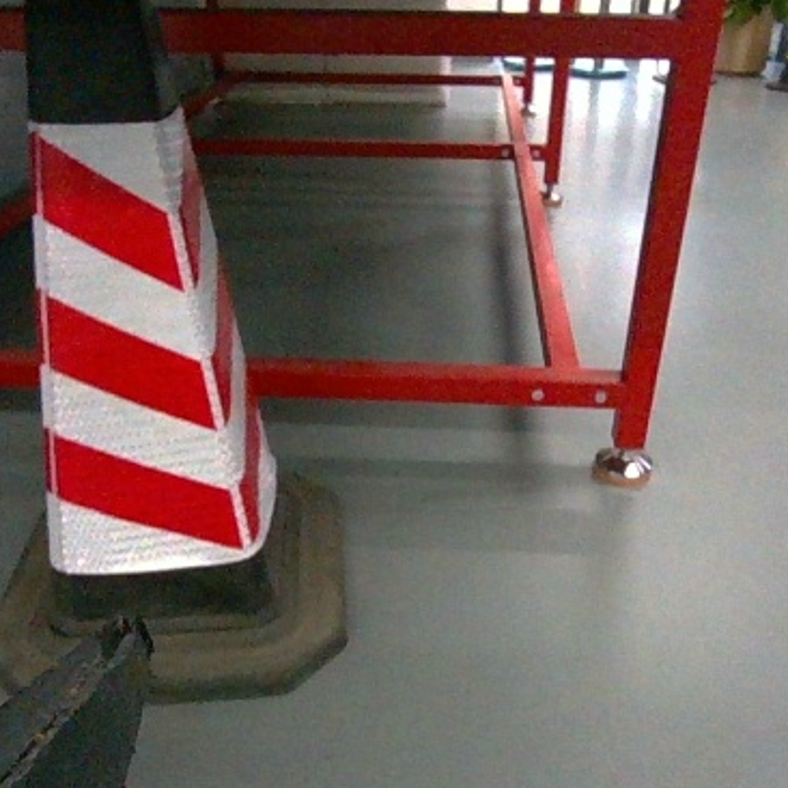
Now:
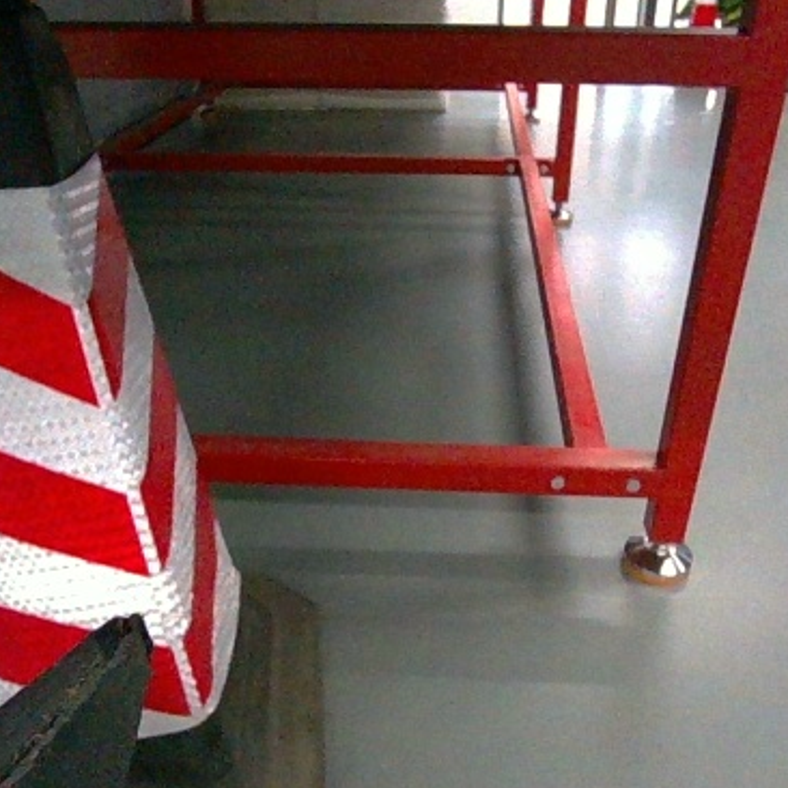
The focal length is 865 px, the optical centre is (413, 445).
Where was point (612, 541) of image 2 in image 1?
[585, 453]
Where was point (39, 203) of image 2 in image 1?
[147, 134]
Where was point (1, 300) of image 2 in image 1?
[115, 207]
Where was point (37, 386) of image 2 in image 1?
[139, 274]
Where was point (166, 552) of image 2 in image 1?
[228, 412]
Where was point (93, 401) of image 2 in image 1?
[179, 287]
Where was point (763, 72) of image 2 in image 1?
[697, 47]
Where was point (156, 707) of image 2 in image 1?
[216, 540]
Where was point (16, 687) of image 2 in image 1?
[110, 521]
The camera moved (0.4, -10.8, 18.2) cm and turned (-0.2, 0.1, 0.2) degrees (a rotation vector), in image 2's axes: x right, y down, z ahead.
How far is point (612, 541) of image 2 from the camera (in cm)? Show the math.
In image 1: (585, 453)
Lens distortion: small
Without the rotation = (585, 453) rotated by (0.2, -0.1, -0.2) degrees = (583, 449)
Parallax in y = 449 − 541 = -92 px
Pixels from centre = 449 − 445 = 4 px
Depth = (focal length × move down − pixels from centre × move ahead) ÷ parallax = (865 × (-10.8) − 4 × 18.2) ÷ (-92) = (-9342 − 72.8) ÷ (-92) = -9414.8 ÷ (-92) = 102.3 cm
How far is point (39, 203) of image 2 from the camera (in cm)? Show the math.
In image 1: (147, 134)
Lens distortion: small
Without the rotation = (147, 134) rotated by (0.2, -0.1, -0.2) degrees = (144, 131)
Parallax in x = 144 − 39 = 105 px
Pixels from centre = 144 − 413 = -269 px
Depth = (focal length × move right − pixels from centre × move ahead) ÷ parallax = (865 × 0.4 − (-269) × 18.2) ÷ 105 = (346 − (-4895.8)) ÷ 105 = 5241.8 ÷ 105 = 49.9 cm
